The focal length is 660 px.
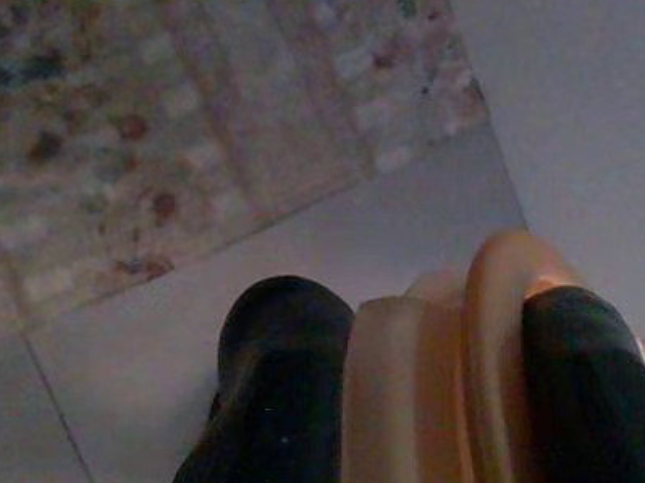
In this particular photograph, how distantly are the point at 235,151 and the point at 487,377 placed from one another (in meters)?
0.605

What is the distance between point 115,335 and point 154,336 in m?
0.036

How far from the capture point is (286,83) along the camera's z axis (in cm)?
66.3

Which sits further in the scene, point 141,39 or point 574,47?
point 141,39

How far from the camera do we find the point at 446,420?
0.068 meters

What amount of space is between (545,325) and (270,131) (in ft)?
1.981

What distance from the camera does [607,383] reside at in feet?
0.207

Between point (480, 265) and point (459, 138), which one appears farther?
point (459, 138)

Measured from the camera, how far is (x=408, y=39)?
2.225 ft

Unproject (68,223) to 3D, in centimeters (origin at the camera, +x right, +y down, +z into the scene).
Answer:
(-23.5, -1.5, 63.8)

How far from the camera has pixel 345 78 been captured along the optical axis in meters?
0.670

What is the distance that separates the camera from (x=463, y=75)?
26.96 inches

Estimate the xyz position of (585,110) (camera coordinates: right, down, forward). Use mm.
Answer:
(206, -103, 502)

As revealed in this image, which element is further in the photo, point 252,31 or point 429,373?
point 252,31

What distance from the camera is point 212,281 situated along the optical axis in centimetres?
65.5

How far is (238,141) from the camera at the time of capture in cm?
65.7

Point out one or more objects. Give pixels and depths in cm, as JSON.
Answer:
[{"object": "round orange-tan container", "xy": [422, 482], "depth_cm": 6.2}]

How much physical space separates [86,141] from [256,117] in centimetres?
15.9
